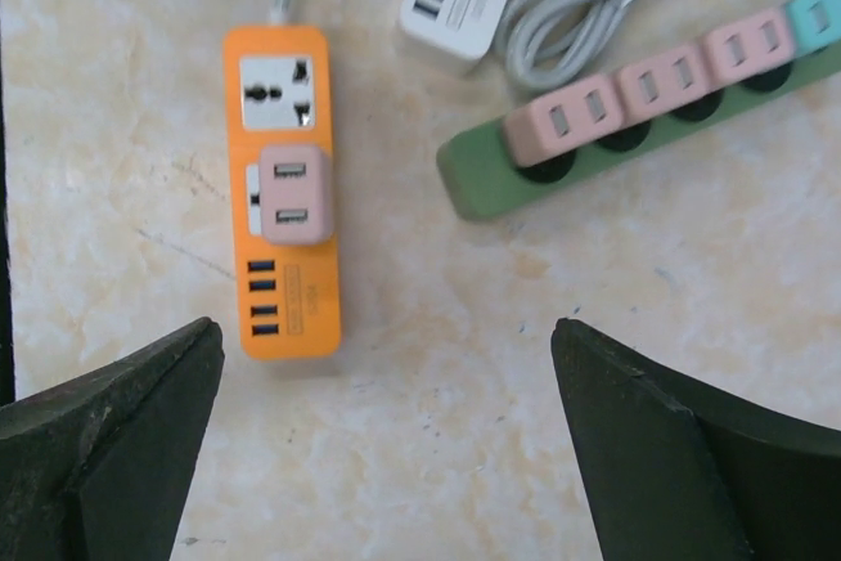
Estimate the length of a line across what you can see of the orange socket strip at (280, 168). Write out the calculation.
Actual size: about 15.7 cm
Endpoints: (274, 26), (290, 358)
Apparent size = sqrt((290 - 274)^2 + (358 - 26)^2) = 332 px
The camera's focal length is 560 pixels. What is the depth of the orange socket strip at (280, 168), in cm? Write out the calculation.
Depth = focal length * actual size / apparent size = 560 * 15.7 / 332 = 26.5 cm
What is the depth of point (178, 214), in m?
0.292
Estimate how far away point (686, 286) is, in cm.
33.1
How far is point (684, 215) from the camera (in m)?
0.329
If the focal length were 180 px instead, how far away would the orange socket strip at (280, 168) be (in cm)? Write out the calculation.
Depth = focal length * actual size / apparent size = 180 * 15.7 / 332 = 8.5 cm
